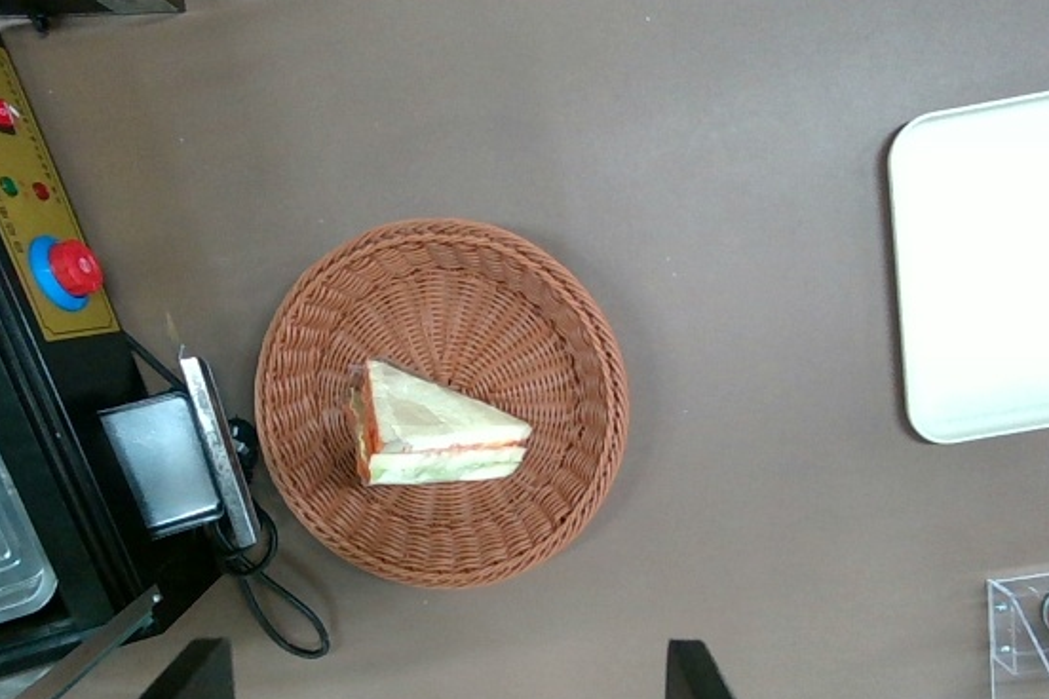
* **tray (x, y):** [1010, 272]
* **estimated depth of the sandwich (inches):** 21.0
